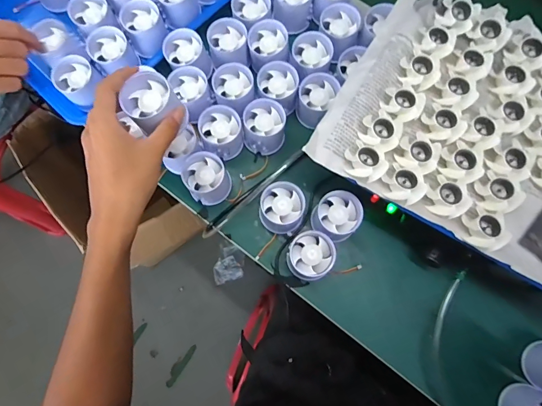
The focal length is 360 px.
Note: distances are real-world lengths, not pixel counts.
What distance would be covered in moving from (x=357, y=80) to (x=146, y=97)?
227 mm

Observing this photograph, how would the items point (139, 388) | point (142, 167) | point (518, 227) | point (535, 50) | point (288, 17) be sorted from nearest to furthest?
point (142, 167)
point (518, 227)
point (535, 50)
point (288, 17)
point (139, 388)

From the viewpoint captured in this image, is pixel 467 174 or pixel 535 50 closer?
pixel 467 174

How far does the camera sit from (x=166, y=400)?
107.0 cm

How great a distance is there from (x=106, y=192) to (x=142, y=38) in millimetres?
273

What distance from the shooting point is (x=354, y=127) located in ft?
1.291

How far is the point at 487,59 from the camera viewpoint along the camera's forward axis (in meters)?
0.397

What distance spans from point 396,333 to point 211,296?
31.58 inches

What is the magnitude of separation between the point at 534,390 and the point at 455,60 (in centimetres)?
38.1

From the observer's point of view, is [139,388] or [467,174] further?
[139,388]

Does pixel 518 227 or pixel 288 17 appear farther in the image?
pixel 288 17

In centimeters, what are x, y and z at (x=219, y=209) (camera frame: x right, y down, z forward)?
(-6.7, 0.9, 46.4)

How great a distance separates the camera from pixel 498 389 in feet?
1.385

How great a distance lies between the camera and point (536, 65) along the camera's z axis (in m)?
0.406

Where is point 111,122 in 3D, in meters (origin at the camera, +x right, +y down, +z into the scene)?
(-0.141, -0.071, 0.316)

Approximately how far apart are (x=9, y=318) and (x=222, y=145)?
1.864 meters

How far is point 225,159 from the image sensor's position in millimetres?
471

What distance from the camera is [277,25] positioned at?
467 millimetres

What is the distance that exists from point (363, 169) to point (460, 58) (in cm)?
17.1

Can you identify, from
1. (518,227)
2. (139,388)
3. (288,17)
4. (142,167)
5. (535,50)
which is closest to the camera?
(142,167)

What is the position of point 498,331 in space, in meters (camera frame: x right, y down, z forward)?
(0.275, 0.156, 0.438)

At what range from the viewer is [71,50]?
476 millimetres

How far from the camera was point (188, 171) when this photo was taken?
0.436 m
